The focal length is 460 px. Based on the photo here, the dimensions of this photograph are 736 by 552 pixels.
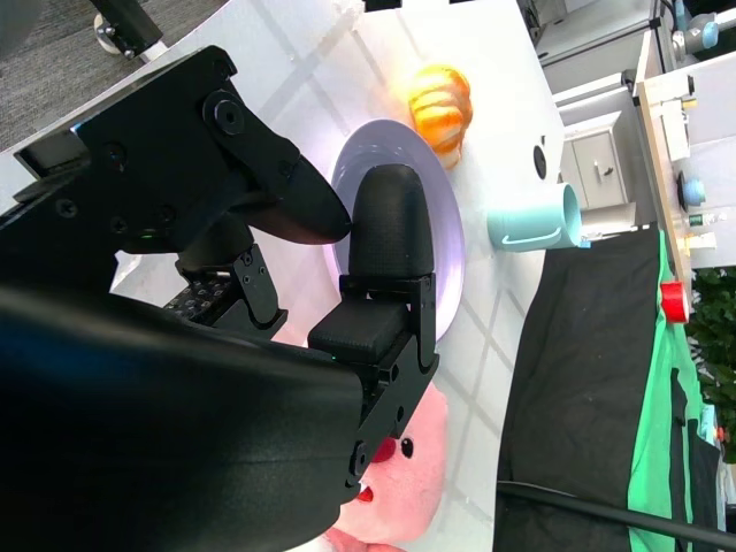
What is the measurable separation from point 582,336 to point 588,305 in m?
0.079

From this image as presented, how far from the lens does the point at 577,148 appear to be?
178.6cm

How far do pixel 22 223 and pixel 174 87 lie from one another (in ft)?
0.112

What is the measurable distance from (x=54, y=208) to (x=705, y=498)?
1.442m

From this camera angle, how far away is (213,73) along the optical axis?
8.6 centimetres

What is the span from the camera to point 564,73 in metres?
1.954

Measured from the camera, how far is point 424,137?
44.5 centimetres

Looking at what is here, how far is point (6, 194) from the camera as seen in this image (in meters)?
0.192

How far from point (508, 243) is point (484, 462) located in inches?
9.94

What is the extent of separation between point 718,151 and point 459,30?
1.811 m

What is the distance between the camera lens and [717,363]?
3225 mm

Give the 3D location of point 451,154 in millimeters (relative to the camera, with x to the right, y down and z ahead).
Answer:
(81, -127, 460)

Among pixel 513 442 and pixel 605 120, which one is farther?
pixel 605 120

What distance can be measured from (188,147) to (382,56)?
0.397 meters

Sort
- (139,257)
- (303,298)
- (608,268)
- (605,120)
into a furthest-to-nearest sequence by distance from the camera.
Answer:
(605,120)
(608,268)
(303,298)
(139,257)

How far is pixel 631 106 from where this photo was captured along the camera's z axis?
174.5 centimetres

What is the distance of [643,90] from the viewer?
165.4 cm

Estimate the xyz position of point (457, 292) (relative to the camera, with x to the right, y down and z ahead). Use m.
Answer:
(0.086, 0.013, 0.458)

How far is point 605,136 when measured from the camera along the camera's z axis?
172.2 centimetres

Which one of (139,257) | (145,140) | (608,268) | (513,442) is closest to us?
(145,140)

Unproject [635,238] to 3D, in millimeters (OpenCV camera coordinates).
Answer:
(620, -96, 1057)

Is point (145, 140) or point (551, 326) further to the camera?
point (551, 326)
